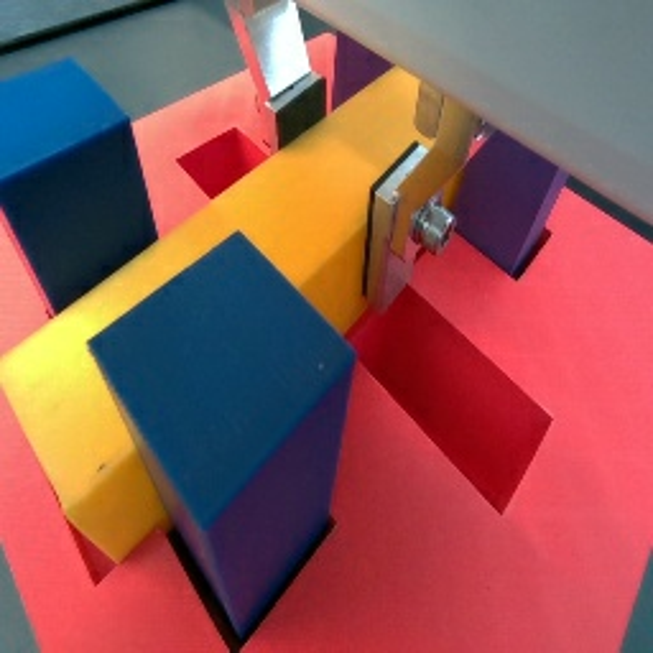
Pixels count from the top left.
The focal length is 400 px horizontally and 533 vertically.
Which is closer: the surface at x=169, y=618, the bar near x=258, y=218? -> surface at x=169, y=618
Which is closer: the surface at x=302, y=462, the surface at x=506, y=192? -> surface at x=302, y=462
Which is closer: the surface at x=447, y=404, the surface at x=95, y=406? -> surface at x=95, y=406
Which is closer: the surface at x=128, y=177, the surface at x=90, y=42? -> surface at x=128, y=177
Tell me the distance between the surface at x=506, y=192 and the bar near x=258, y=218. (in centimetres) Number only. -> 9.2
The surface at x=447, y=404 is how far from the surface at x=95, y=406? (in centimetres) Number only. -> 12.5
